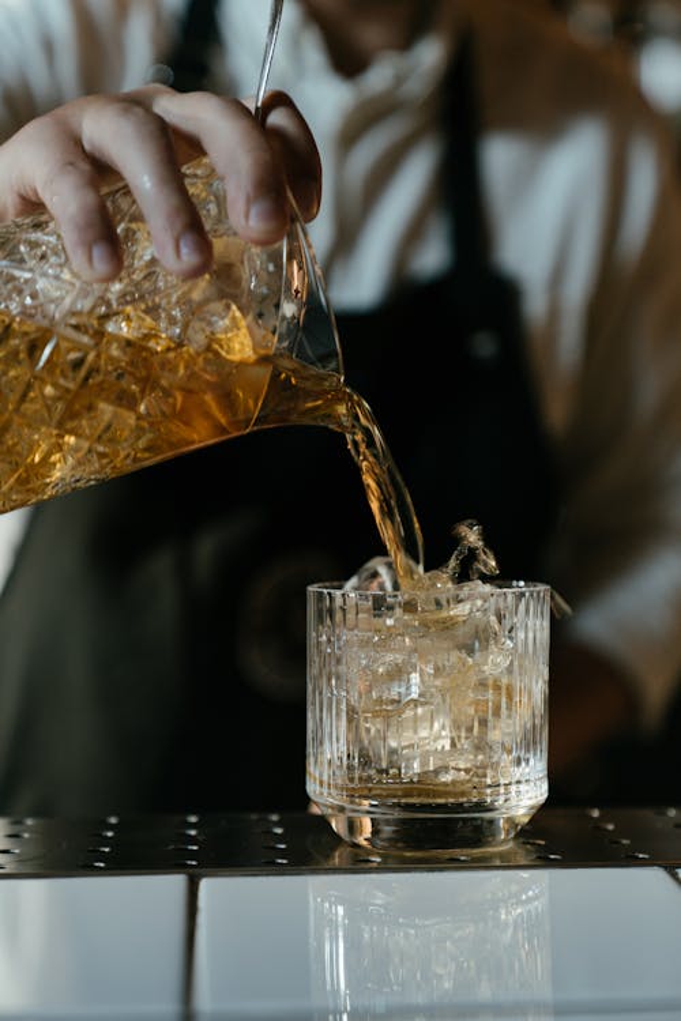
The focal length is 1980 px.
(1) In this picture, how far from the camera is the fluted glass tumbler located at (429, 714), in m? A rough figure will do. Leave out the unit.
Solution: 0.67
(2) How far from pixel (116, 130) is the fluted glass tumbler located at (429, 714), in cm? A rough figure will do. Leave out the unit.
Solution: 24
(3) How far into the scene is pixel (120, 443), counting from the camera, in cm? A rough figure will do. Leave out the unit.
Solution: 68
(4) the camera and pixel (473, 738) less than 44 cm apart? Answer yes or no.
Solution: No
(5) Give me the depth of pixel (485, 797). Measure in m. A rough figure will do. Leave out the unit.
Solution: 0.67
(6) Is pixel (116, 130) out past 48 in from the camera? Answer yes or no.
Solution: No
